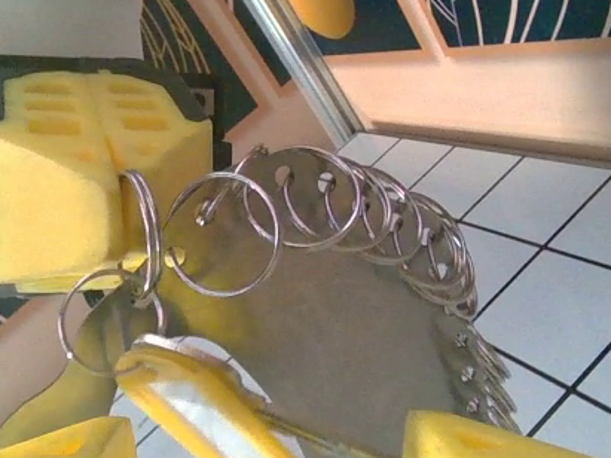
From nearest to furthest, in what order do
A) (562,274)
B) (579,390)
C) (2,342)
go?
1. (579,390)
2. (562,274)
3. (2,342)

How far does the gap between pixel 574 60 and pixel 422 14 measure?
16.8 centimetres

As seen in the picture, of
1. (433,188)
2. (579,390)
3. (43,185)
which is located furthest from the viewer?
(433,188)

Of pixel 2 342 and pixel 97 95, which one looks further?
pixel 2 342

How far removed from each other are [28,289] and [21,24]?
8.5 centimetres

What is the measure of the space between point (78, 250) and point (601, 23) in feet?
1.569

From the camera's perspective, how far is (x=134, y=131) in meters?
0.120

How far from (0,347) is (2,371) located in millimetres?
35

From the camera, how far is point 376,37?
712mm

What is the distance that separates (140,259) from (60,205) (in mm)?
18

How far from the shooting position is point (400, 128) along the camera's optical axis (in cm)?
82.2

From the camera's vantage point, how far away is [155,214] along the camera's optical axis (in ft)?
0.342

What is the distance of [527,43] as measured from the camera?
539 millimetres

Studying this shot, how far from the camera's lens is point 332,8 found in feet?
2.418

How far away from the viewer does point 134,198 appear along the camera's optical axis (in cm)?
10.5

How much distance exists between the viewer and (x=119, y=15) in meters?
0.174

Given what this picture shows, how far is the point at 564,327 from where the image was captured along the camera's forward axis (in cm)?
43.2

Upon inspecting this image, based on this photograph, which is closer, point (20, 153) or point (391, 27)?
point (20, 153)

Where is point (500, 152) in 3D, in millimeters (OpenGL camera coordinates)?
(204, 81, -638)

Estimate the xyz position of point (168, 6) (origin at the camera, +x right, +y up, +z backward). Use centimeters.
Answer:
(-18.1, 29.4, -76.2)

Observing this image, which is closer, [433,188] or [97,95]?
[97,95]

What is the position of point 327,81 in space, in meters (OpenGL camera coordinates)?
(0.031, 0.216, -0.864)

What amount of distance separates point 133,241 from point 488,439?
66 millimetres
